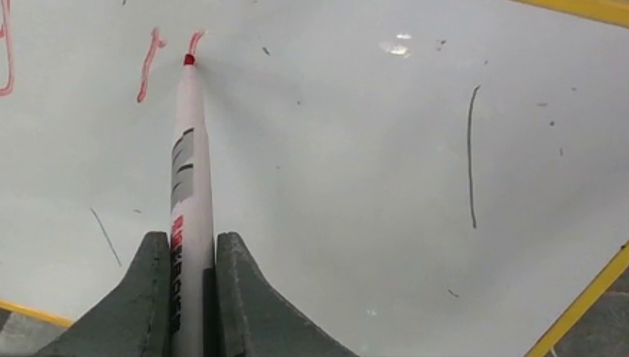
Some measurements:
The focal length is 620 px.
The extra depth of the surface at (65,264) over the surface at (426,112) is 65 millimetres.
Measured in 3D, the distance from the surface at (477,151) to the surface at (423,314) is 81 millimetres.
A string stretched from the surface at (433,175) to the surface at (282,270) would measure 73 millimetres.
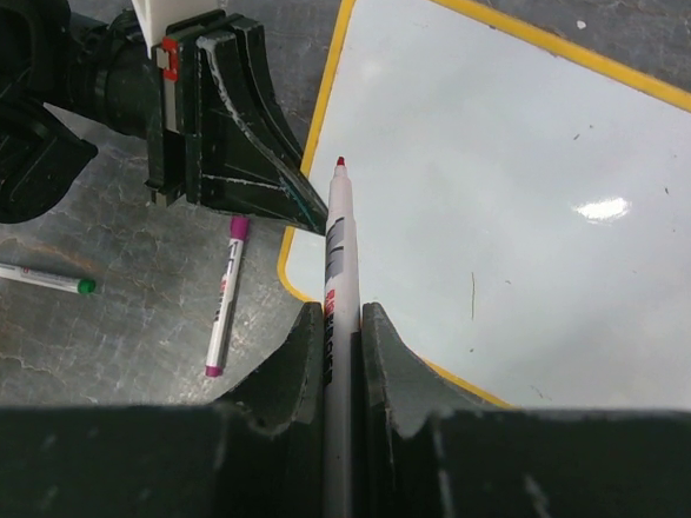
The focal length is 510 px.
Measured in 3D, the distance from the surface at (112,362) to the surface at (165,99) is 212 millimetres.
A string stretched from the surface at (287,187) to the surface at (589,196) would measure 158 millimetres.
